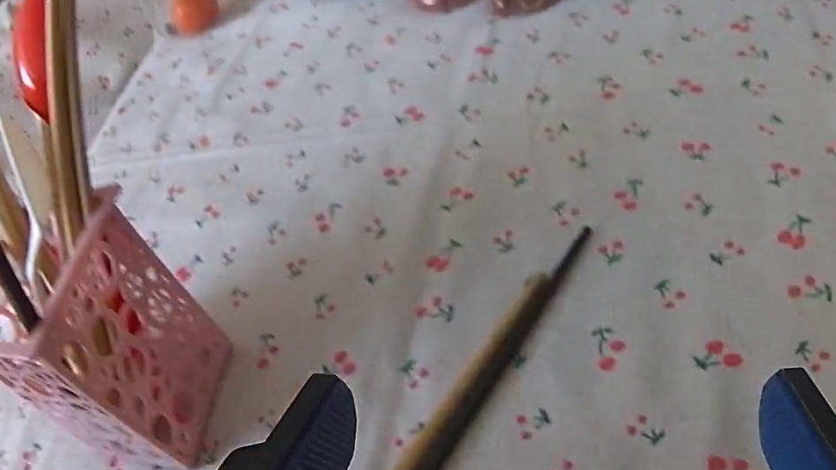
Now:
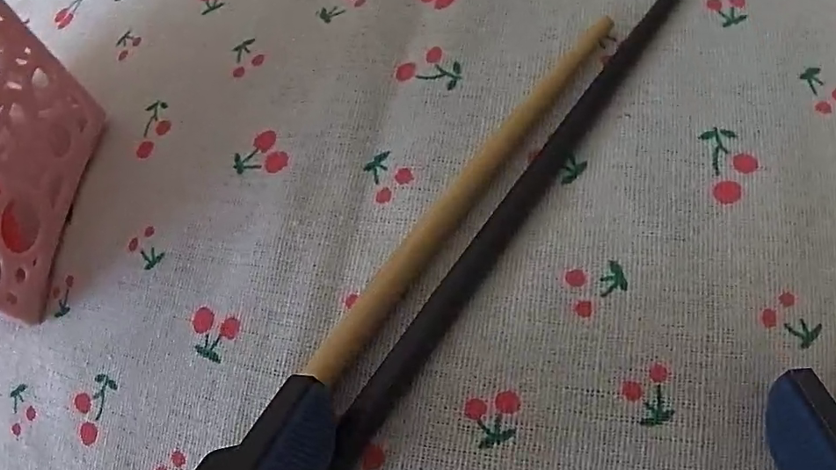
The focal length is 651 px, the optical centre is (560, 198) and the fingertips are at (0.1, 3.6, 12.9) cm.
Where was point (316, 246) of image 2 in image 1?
[377, 412]
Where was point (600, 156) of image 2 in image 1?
[534, 351]
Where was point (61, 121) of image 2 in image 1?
[205, 344]
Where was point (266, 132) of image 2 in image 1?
[341, 351]
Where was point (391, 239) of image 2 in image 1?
[420, 407]
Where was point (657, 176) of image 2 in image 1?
[566, 358]
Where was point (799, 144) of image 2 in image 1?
[652, 329]
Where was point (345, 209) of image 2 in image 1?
[392, 392]
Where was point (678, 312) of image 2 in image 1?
[579, 432]
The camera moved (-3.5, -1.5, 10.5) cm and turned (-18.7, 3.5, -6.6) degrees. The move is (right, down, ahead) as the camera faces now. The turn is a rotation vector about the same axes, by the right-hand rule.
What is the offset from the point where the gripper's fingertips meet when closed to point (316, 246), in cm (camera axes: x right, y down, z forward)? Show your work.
Match in image 1: (377, 412)
Lens distortion: too large to triangulate
Depth ~ 13.6 cm
Right of the camera ~ -5.4 cm
Down from the camera ~ 1.1 cm
Offset = (right, down, depth) - fingertips = (-5.4, 1.1, 13.6) - (0.1, 3.6, 12.9) = (-5.5, -2.5, 0.7) cm
Between the fingers? no
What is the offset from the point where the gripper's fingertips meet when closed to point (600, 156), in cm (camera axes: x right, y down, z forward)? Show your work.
Match in image 1: (534, 351)
Lens distortion: small
Without the rotation = (534, 351) rotated by (18.7, -3.5, 6.6) degrees = (490, 130)
Parallax in x = 490 - 600 = -110 px
Pixels from centre = 490 - 560 = -70 px
Depth = (focal length * move right - pixels from centre * move ahead) / parallax = (651 * (-3.5) - (-70) * 10.5) / (-110) = (-2278.5 - (-735)) / (-110) = -1543.5 / (-110) = 14.0 cm
Right of the camera = (x - centre x) * depth / focal length = (600 - 560) * 14.0 / 651 = 0.9 cm
Down from the camera = (y - centre y) * depth / focal length = (156 - 198) * 14.0 / 651 = -0.9 cm
Offset = (right, down, depth) - fingertips = (0.9, -0.9, 14.0) - (0.1, 3.6, 12.9) = (0.8, -4.5, 1.1) cm
Between the fingers? no
